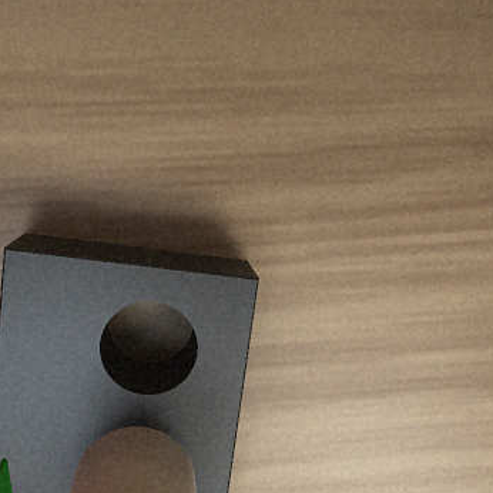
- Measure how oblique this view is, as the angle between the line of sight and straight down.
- 10 deg
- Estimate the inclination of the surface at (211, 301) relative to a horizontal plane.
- 0 deg
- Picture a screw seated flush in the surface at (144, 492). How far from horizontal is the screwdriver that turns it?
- 0 deg
